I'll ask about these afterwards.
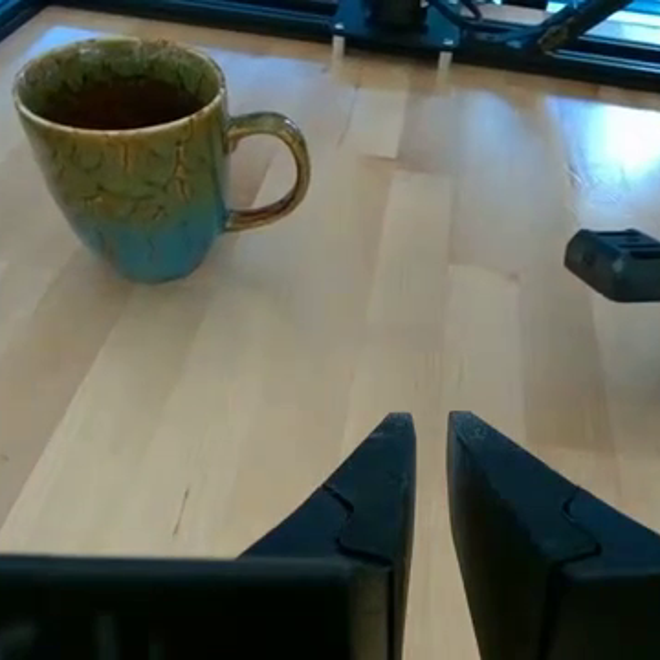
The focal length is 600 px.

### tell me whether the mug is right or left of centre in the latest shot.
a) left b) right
a

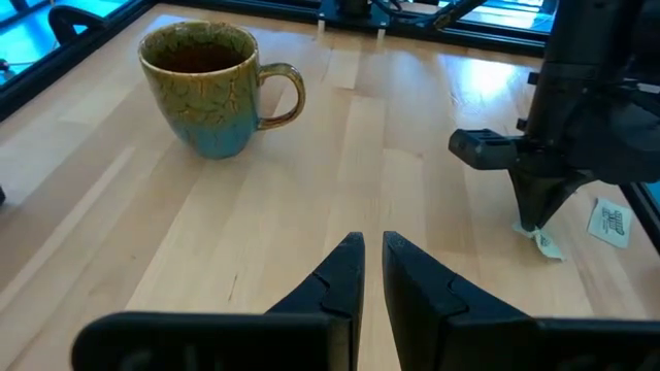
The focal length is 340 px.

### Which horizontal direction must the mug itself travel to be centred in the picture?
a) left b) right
b

